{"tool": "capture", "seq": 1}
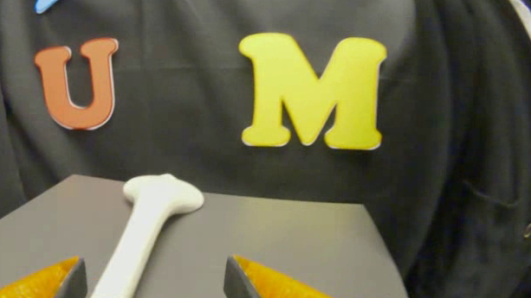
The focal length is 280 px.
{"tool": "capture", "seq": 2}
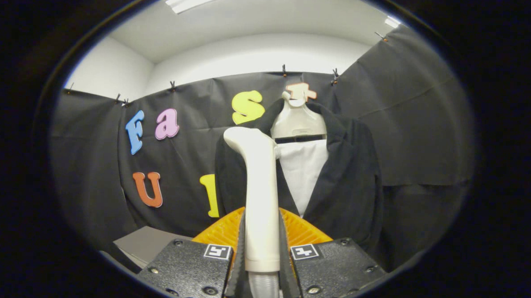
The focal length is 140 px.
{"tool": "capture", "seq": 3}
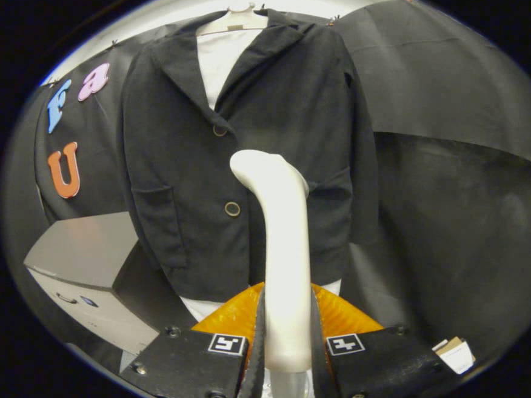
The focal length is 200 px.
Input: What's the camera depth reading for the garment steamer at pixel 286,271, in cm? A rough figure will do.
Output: ~12 centimeters
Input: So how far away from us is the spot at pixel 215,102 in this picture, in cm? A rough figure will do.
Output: ~24 centimeters
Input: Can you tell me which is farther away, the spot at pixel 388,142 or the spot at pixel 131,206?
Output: the spot at pixel 388,142
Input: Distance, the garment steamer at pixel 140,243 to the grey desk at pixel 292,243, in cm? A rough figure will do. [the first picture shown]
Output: ~18 centimeters
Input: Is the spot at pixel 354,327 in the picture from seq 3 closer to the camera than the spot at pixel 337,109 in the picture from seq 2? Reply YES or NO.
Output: YES
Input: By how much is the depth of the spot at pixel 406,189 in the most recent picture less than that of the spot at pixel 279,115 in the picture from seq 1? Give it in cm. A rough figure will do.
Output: 22 centimeters
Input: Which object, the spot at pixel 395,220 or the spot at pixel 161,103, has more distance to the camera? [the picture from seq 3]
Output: the spot at pixel 395,220
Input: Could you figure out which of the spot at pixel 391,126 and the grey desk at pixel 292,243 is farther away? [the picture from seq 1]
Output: the spot at pixel 391,126
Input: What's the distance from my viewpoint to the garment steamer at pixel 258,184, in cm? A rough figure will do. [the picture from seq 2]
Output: ~13 centimeters
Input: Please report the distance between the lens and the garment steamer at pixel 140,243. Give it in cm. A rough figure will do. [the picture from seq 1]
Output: ~24 centimeters
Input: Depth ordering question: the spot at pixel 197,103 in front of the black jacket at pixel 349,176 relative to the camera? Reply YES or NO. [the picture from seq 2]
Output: NO
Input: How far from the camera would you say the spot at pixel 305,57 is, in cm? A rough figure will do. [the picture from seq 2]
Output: ~92 centimeters
